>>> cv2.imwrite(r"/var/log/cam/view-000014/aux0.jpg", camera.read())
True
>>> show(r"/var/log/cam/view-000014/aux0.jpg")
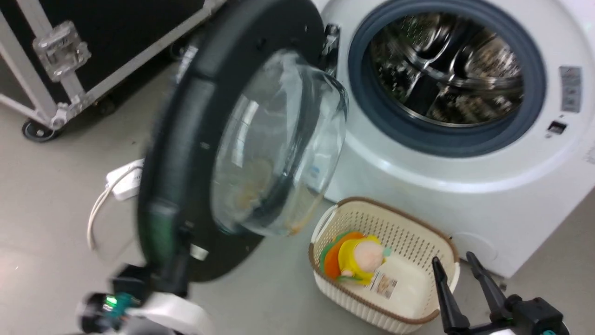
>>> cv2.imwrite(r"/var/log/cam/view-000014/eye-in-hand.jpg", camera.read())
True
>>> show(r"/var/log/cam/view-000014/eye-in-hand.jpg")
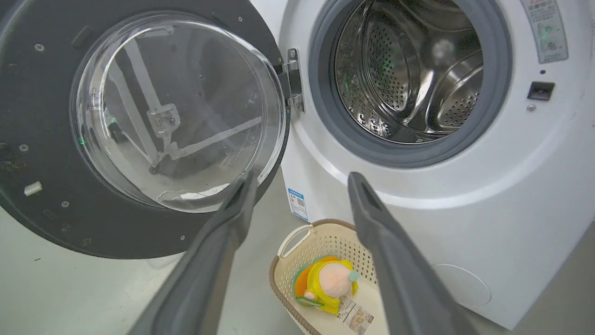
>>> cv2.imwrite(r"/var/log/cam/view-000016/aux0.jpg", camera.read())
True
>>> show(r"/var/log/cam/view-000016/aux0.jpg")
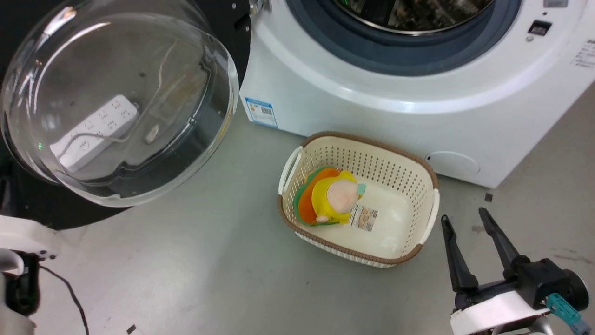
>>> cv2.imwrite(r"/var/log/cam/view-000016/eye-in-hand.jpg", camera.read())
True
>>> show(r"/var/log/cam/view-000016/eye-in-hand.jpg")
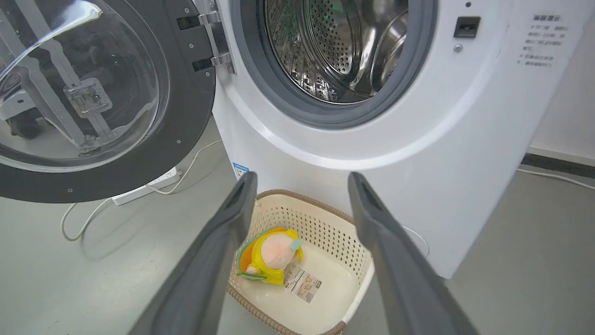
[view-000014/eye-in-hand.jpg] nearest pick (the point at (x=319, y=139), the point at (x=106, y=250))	point at (x=106, y=250)
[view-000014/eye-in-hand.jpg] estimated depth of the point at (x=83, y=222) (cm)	28.5
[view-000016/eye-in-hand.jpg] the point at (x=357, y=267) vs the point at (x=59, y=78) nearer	point at (x=59, y=78)
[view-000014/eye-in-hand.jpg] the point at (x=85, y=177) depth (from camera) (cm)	28.0
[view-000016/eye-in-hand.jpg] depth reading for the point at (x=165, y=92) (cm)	42.3
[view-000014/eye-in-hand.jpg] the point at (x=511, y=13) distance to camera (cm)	25.0
